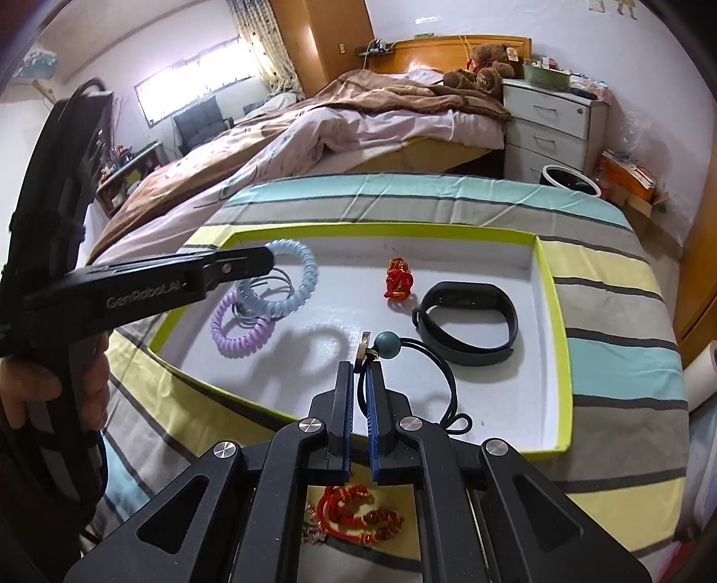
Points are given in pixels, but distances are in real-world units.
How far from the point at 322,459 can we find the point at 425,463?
0.094ft

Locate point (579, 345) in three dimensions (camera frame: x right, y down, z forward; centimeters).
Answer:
(14.9, 2.9, 13.8)

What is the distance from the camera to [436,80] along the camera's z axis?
1124 millimetres

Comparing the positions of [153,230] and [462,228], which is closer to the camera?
[462,228]

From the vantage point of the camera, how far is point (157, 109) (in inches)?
65.05

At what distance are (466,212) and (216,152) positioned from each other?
4.358ft

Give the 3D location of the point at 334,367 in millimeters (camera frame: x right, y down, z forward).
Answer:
(-14, 42, 171)

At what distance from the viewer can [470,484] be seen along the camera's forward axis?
2.42 inches

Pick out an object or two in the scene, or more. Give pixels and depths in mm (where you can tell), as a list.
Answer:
- light blue coil bracelet (306,279)
- teal bead (386,345): 127 mm
- purple coil bracelet (236,334)
- bed (337,129): 696 mm
- lime-rimmed white tray (563,358): 109 mm
- red knot charm (399,279): 185 mm

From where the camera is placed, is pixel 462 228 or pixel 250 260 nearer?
pixel 250 260

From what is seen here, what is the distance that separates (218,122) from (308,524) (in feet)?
9.249

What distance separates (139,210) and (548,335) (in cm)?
103.1

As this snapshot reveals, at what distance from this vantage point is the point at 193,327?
21.8 cm

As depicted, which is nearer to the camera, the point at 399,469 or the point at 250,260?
the point at 399,469

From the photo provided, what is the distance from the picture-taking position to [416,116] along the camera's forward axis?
0.787m

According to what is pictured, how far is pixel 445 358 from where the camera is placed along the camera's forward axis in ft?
0.501

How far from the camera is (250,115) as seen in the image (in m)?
2.028

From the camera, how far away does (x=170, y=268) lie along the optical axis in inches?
3.46
